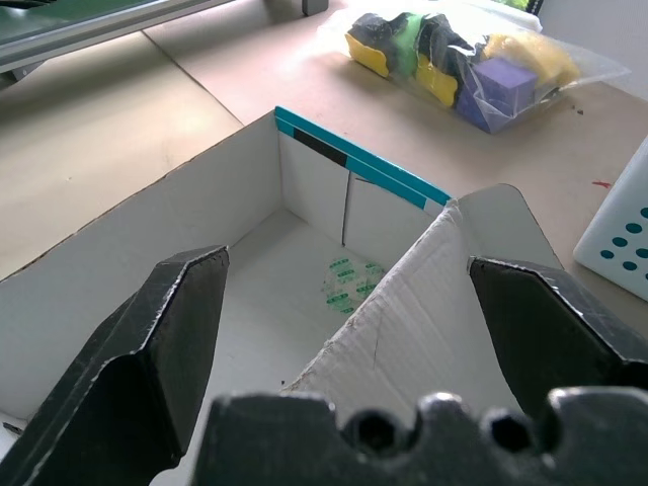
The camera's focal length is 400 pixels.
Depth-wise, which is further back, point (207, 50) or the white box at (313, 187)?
That's point (207, 50).
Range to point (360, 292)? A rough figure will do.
Point (360, 292) sits about 287 millimeters away.
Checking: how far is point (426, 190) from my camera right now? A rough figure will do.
223 millimeters, roughly.
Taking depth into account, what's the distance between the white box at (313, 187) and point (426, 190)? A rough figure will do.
Best guess: 93 millimeters.
